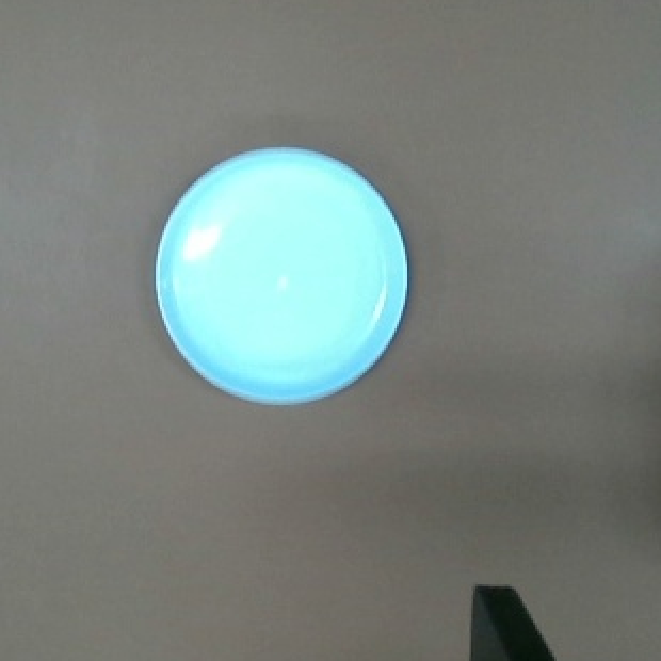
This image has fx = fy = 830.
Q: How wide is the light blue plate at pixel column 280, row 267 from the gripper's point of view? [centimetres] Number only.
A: 18.5
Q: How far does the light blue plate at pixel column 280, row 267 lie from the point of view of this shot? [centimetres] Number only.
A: 62.3
